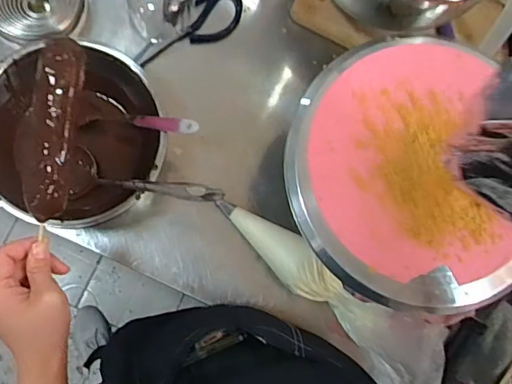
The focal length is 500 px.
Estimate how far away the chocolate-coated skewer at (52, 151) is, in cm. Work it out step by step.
Edge pixels: (66, 36), (39, 240)
Actual span ~ 17.3 cm
Span in the image = sqrt((66 - 39)**2 + (240 - 36)**2) = 206 px
Depth = focal length * actual span / span in the image = 500 * 17.3 / 206 = 42.0 cm
